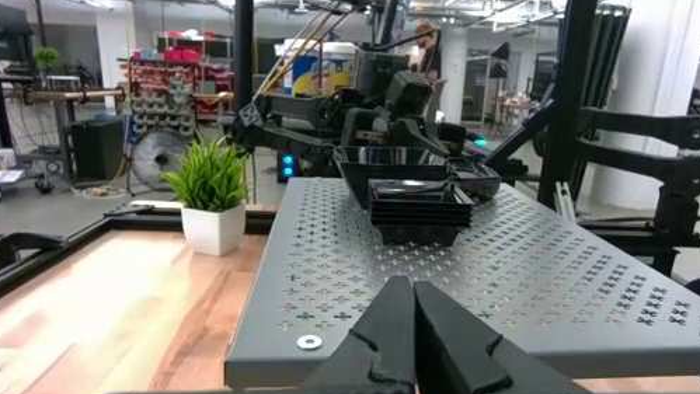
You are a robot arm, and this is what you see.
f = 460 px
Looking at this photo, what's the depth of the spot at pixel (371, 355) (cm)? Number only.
6.7
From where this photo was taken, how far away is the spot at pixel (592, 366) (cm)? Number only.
16.9
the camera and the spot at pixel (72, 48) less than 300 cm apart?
nope
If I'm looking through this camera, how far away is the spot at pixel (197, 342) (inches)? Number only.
14.6
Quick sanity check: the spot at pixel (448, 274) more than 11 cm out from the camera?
yep
